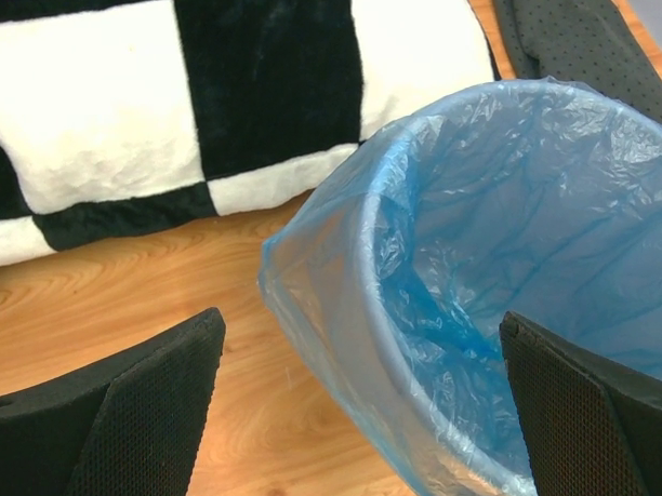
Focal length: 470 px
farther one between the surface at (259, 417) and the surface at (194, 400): the surface at (259, 417)
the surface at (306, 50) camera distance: 39.6 cm
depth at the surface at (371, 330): 21.4 cm
